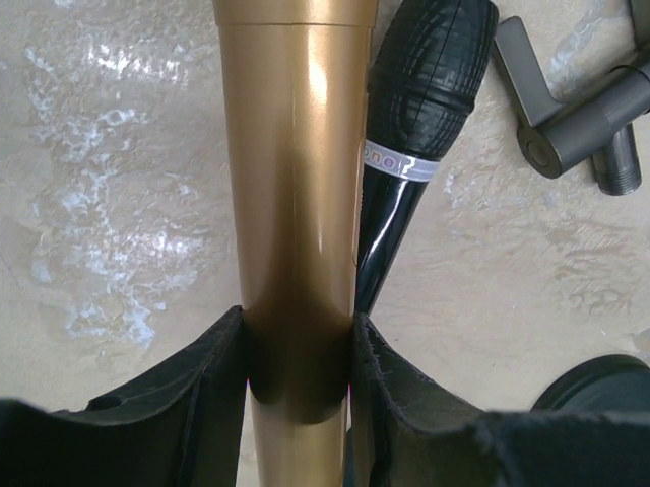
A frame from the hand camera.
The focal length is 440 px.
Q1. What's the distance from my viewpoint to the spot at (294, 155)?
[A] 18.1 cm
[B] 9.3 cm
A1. B

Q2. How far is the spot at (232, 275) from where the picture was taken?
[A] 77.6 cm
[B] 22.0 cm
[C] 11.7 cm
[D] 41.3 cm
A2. B

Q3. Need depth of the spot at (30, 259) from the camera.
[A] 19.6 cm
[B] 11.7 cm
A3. A

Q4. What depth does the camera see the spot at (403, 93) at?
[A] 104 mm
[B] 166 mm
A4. B

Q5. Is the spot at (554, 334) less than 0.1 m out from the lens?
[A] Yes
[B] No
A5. B

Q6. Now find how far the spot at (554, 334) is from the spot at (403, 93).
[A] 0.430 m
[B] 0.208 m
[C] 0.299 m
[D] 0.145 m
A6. B

